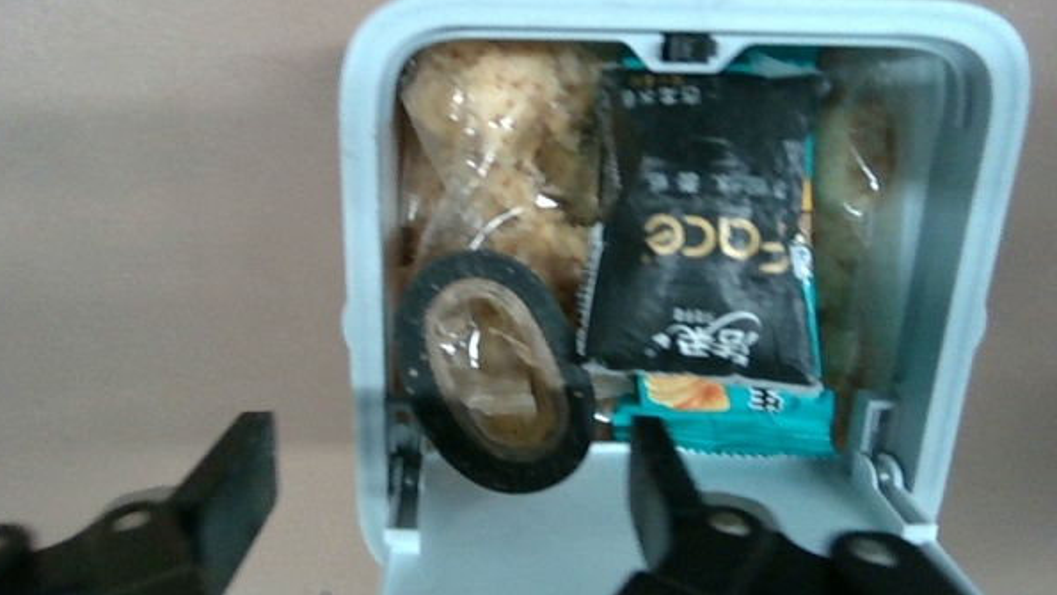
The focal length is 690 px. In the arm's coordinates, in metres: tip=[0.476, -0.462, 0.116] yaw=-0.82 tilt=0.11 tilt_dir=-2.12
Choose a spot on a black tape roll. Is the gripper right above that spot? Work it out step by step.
Black tape roll: at (498, 379)
Going straight down, the gripper lands at: (451, 463)
Error right in the image ≈ 0.012 m
Error up in the image ≈ 0.019 m
Image right, in the arm's axes = (cos(yaw), sin(yaw)) = (cos(-0.82), sin(-0.82)) = (0.682, -0.731)
Image up, in the arm's axes = (-sin(yaw), cos(yaw)) = (0.731, 0.682)
Move = error right × image right + error up × image up = 0.012 × (0.682, -0.731) + 0.019 × (0.731, 0.682) = (0.022, 0.004) m
Goal = tip + move = (0.476, -0.462) + (0.022, 0.004) = (0.498, -0.458) m
Length of the move = √(0.022² + 0.004²) = 0.022 m
Lined up (within 0.02 m)? 0.022 ≥ 0.02, so no
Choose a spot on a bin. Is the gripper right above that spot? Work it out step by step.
Bin: at (366, 128)
Going straight down, the gripper lands at: (451, 463)
Error right in the image ≈ -0.015 m
Error up in the image ≈ 0.081 m
Image right, in the arm's axes = (cos(yaw), sin(yaw)) = (cos(-0.82), sin(-0.82)) = (0.682, -0.731)
Image up, in the arm's axes = (-sin(yaw), cos(yaw)) = (0.731, 0.682)
Move = error right × image right + error up × image up = -0.015 × (0.682, -0.731) + 0.081 × (0.731, 0.682) = (0.049, 0.066) m
Goal = tip + move = (0.476, -0.462) + (0.049, 0.066) = (0.525, -0.396) m
Length of the move = √(0.049² + 0.066²) = 0.082 m
Lined up (within 0.02 m)? 0.082 ≥ 0.02, so no
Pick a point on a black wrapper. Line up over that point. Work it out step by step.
Black wrapper: at (702, 242)
Going straight down, the gripper lands at: (451, 463)
Error right in the image ≈ 0.060 m
Error up in the image ≈ 0.052 m
Image right, in the arm's axes = (cos(yaw), sin(yaw)) = (cos(-0.82), sin(-0.82)) = (0.682, -0.731)
Image up, in the arm's axes = (-sin(yaw), cos(yaw)) = (0.731, 0.682)
Move = error right × image right + error up × image up = 0.060 × (0.682, -0.731) + 0.052 × (0.731, 0.682) = (0.079, -0.008) m
Goal = tip + move = (0.476, -0.462) + (0.079, -0.008) = (0.555, -0.470) m
Length of the move = √(0.079² + (-0.008)²) = 0.079 m
Lined up before moving (within 0.02 m)? 0.079 ≥ 0.02, so no
